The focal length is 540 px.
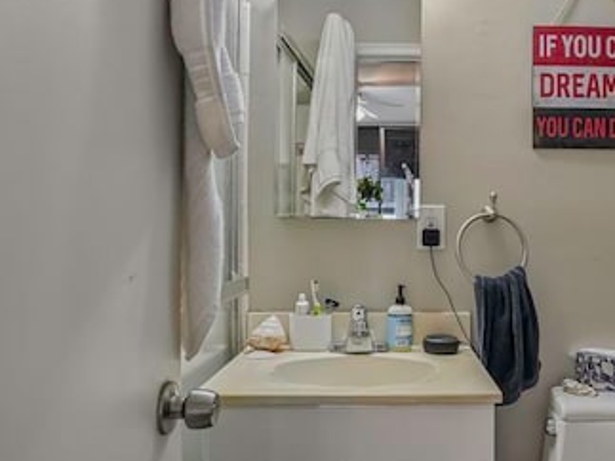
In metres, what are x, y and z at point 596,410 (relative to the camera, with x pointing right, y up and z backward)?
(0.72, -0.45, -1.25)

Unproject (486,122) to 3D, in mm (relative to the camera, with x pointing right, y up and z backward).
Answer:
(534, 320, -1548)

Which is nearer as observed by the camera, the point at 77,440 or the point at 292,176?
the point at 77,440

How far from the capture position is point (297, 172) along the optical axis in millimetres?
1648

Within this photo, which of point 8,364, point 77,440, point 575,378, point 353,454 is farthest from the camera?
point 575,378

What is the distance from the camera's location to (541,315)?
1505 mm

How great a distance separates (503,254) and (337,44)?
2.58 ft

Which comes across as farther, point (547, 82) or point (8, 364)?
point (547, 82)

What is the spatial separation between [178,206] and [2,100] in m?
0.30

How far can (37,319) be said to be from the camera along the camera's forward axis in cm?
48

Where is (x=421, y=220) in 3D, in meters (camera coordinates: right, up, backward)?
(0.34, 0.03, -1.57)

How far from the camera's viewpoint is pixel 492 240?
5.06 feet

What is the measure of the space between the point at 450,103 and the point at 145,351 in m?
1.21

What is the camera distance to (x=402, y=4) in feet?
5.20

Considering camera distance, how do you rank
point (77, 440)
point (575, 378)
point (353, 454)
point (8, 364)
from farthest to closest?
point (575, 378), point (353, 454), point (77, 440), point (8, 364)

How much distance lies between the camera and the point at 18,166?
464 mm

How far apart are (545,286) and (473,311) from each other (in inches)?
8.9

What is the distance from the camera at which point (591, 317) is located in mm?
1481

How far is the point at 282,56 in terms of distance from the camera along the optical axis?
1655mm

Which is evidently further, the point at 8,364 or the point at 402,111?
the point at 402,111

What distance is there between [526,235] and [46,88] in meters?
1.34

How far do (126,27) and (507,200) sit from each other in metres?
1.21

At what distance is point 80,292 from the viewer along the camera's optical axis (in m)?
0.54
